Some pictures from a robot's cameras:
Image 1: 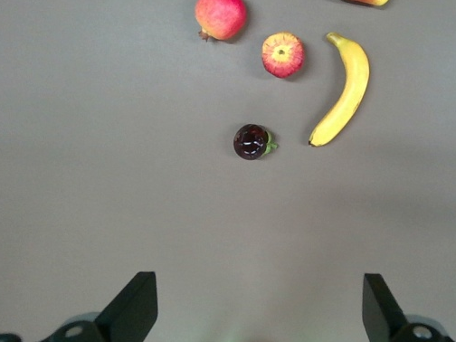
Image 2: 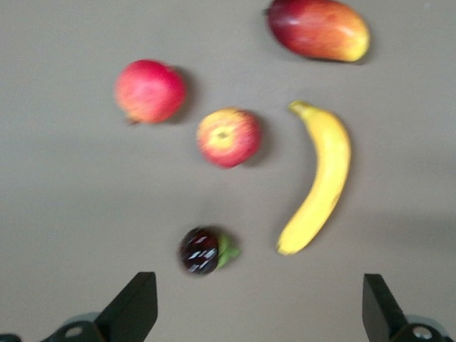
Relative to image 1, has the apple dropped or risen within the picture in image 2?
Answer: Dropped.
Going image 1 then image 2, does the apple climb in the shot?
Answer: No.
